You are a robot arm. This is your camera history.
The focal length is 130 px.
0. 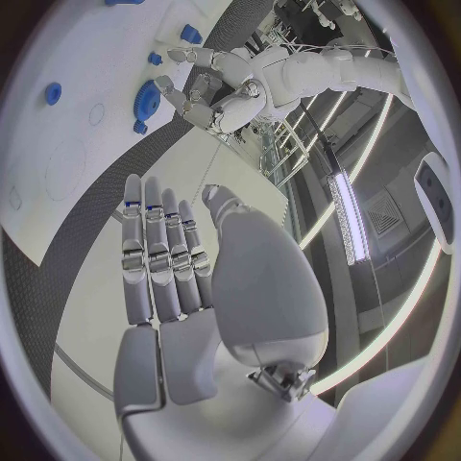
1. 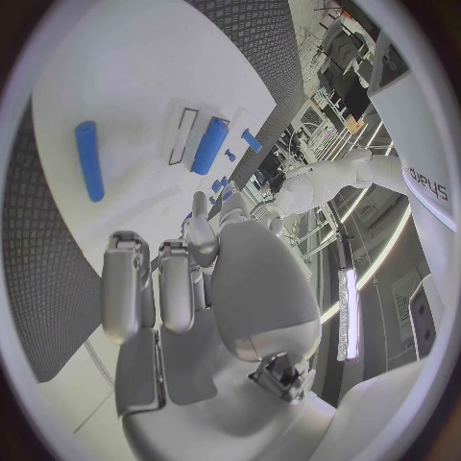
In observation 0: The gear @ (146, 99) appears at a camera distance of 0.136 meters.
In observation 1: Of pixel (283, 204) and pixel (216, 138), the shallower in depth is pixel (216, 138).
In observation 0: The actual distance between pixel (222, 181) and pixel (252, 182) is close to 0.263 meters.
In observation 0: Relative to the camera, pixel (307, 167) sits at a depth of 2.139 meters.
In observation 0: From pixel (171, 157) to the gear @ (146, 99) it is 0.848 meters.
